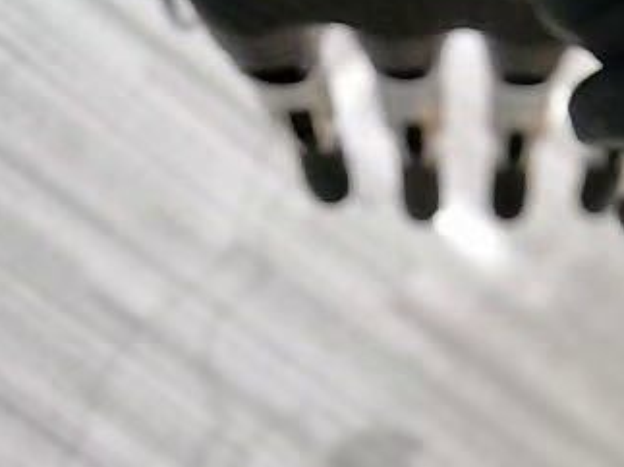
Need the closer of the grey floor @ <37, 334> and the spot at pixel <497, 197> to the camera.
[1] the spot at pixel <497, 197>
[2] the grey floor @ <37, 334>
1
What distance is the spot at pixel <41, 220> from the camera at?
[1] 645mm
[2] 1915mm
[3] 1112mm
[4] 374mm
1
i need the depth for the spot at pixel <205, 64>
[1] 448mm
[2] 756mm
2
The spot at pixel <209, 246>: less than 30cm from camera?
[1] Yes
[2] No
2
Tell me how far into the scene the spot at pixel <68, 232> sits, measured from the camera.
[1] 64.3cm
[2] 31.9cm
1
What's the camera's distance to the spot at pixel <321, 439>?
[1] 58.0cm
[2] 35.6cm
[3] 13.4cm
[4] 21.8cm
1
